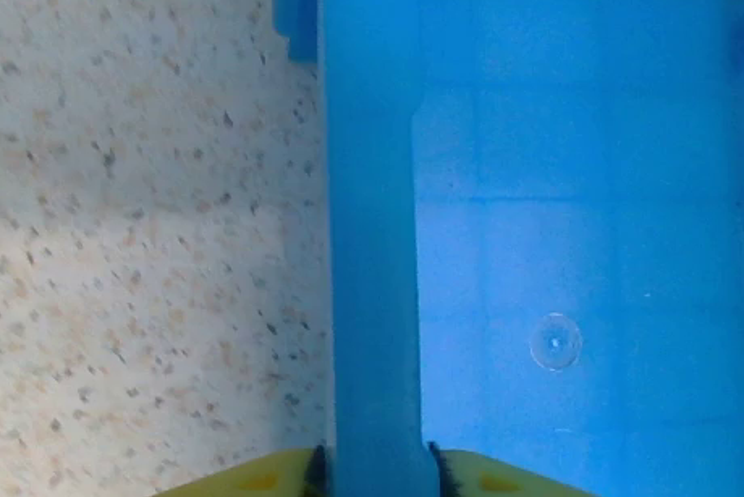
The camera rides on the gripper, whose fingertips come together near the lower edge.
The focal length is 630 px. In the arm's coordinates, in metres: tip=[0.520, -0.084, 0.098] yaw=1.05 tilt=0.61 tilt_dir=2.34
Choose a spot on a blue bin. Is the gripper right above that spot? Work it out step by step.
Blue bin: at (604, 76)
Going straight down, the gripper lands at: (377, 481)
Offset right in the picture ≈ 0.081 m
Offset up in the picture ≈ 0.095 m
Picture right, in the arm's axes = (cos(yaw), sin(yaw)) = (cos(1.05), sin(1.05)) = (0.498, 0.867)
Picture up, in the arm's axes = (-sin(yaw), cos(yaw)) = (-0.867, 0.498)
Move = offset right * picture right + offset up * picture up = 0.081 * (0.498, 0.867) + 0.095 * (-0.867, 0.498) = (-0.042, 0.118) m
New position = tip + move = (0.520, -0.084) + (-0.042, 0.118) = (0.478, 0.034) m
Distance to move = sqrt((-0.042)^2 + 0.118^2) = 0.125 m
Lined up (within 0.02 m)? 0.125 >= 0.02, so no
